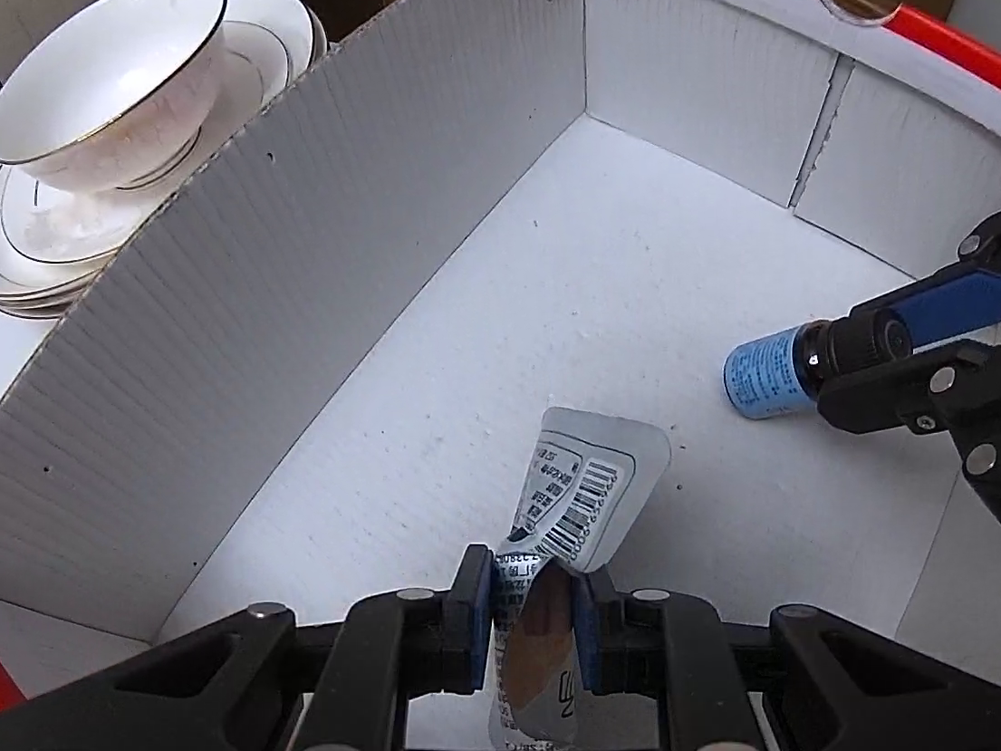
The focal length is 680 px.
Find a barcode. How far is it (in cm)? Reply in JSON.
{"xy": [565, 538], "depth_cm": 14.1}
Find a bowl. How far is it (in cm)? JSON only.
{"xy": [102, 109], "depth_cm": 23.6}
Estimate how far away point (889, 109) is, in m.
0.188
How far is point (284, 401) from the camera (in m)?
0.208
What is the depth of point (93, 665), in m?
0.143
